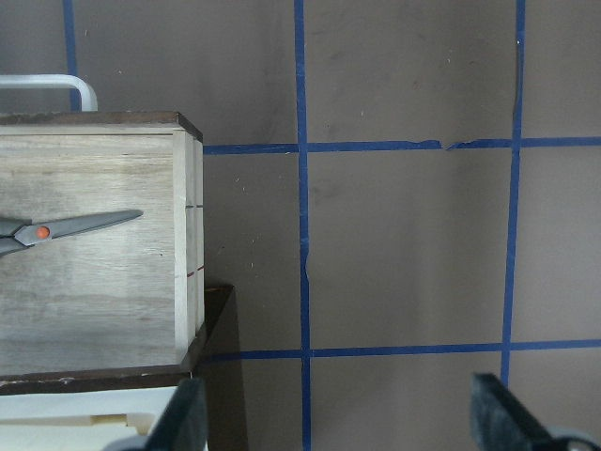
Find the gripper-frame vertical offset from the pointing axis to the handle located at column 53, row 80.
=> 15.1 cm up.
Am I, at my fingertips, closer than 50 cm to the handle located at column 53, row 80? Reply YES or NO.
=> YES.
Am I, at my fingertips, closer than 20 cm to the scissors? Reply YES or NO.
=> NO.
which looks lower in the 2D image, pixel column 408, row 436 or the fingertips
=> Pixel column 408, row 436.
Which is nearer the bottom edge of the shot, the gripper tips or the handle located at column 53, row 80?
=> The gripper tips.
